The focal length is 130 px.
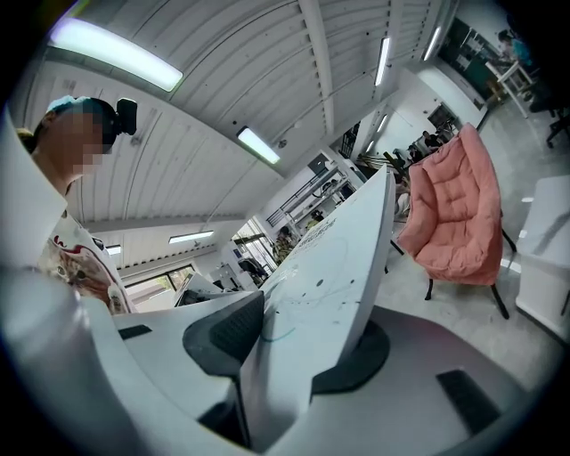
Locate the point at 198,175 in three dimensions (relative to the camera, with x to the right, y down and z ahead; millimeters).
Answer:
(-1560, -899, 2029)

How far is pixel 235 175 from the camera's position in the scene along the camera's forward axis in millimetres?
2676

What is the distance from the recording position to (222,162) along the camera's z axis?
214.2 cm

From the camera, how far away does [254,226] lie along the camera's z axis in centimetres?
463.0

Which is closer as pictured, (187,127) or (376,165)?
(187,127)

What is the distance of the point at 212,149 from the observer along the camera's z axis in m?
1.785

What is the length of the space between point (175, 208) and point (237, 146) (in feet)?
5.719

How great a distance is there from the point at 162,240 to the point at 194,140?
8.587ft

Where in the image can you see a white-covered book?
(329, 268)

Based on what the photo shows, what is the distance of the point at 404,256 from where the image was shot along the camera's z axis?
1374mm

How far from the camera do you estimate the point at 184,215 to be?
2.597 m

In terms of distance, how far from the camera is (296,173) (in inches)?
146.86

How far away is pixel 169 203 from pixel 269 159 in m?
2.084

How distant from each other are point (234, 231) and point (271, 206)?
1.575 meters

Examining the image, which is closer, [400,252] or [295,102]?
[400,252]

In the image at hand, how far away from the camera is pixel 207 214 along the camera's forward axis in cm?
315.0

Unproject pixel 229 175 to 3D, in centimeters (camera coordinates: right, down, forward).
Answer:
(-118.1, -106.6, 253.0)

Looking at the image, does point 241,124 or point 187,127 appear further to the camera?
point 241,124
